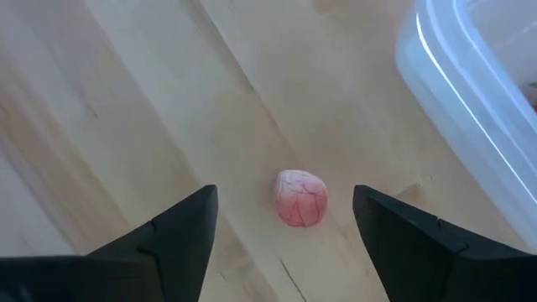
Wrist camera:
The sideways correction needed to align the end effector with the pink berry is 0.3 centimeters to the right.
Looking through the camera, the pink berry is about 11.3 centimeters away.
